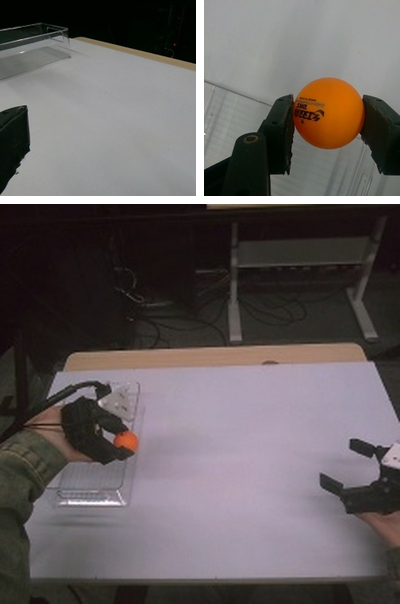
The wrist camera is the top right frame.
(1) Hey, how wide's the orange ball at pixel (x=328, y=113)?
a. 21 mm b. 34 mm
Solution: b.
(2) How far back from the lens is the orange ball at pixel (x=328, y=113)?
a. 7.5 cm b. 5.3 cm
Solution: a.
